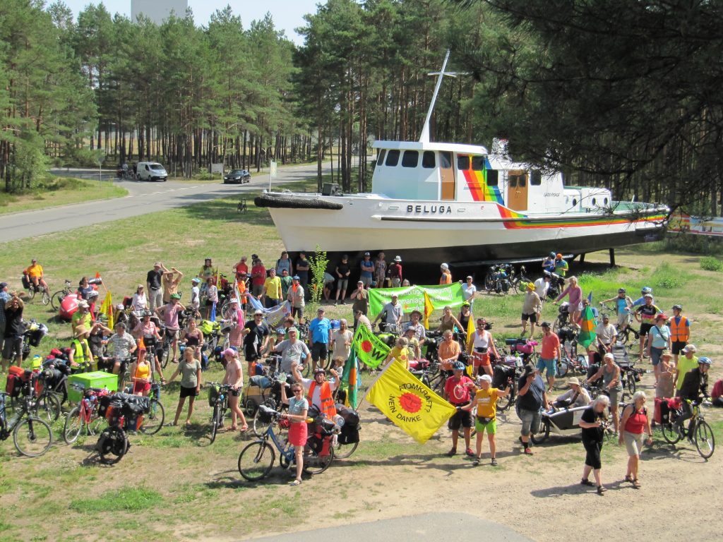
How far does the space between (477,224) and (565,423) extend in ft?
40.9

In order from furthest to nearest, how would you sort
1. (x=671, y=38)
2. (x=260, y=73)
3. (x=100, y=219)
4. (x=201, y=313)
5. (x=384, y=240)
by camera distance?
(x=260, y=73)
(x=100, y=219)
(x=384, y=240)
(x=201, y=313)
(x=671, y=38)

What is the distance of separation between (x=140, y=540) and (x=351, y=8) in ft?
146

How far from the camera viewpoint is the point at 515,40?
30.1ft

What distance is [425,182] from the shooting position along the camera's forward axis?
22.9m

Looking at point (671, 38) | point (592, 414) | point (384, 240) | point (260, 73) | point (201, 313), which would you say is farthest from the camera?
point (260, 73)

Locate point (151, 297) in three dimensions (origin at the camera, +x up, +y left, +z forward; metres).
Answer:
(-0.63, 5.01, 17.72)

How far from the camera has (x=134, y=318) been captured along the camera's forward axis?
45.6 ft

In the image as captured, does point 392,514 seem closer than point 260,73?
Yes

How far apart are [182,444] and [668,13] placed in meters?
8.39

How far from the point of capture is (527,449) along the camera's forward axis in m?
11.0

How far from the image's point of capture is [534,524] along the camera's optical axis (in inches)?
340

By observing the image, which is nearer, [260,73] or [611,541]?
[611,541]

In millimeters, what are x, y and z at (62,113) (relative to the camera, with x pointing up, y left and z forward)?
(13098, 24931, 61906)

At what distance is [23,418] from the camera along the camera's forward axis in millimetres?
10789

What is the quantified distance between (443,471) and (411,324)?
15.9 ft

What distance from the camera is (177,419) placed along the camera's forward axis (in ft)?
38.2

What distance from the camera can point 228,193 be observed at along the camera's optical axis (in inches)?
2178

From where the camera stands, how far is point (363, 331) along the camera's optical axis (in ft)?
42.8

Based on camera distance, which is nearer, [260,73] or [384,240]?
[384,240]

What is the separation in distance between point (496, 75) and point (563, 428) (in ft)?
18.0

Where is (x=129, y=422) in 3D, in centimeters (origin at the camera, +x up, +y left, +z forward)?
(-224, 344, 1100)

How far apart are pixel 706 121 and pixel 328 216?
549 inches
